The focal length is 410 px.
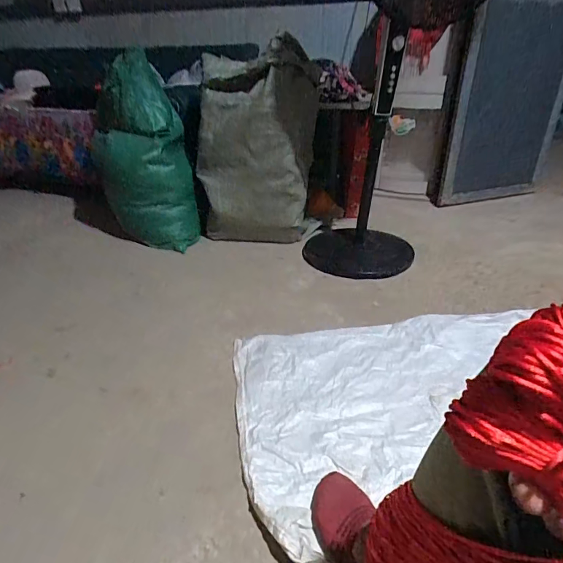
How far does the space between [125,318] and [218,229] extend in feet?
2.029

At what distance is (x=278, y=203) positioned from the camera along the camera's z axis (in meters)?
1.507

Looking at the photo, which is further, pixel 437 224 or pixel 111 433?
pixel 437 224

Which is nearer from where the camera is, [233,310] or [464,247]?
[233,310]

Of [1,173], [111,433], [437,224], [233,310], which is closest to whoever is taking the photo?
[111,433]

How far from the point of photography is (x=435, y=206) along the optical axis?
193.4cm

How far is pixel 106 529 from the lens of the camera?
63.2 cm

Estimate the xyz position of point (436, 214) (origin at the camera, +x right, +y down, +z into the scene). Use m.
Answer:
(0.708, -0.308, 1.855)

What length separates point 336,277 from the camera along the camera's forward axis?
136.1 cm

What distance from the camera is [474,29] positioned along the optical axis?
1265 mm

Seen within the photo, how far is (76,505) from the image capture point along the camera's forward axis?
2.238 feet

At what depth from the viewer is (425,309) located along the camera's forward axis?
1.195 metres

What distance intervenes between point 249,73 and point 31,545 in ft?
4.268

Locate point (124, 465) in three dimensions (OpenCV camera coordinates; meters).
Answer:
(-0.289, 0.339, 0.747)

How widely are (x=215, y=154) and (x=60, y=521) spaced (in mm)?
1183

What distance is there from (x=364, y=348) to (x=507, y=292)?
57.2 cm

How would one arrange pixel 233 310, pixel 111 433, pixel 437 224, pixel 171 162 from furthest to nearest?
1. pixel 437 224
2. pixel 171 162
3. pixel 233 310
4. pixel 111 433

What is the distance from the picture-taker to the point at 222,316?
3.849 ft

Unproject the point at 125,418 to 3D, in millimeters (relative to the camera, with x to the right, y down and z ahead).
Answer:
(-327, 286, 849)

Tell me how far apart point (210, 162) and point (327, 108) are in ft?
1.632

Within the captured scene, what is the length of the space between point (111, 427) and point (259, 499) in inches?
14.39

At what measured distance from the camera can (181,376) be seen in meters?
0.935

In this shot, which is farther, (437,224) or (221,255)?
(437,224)
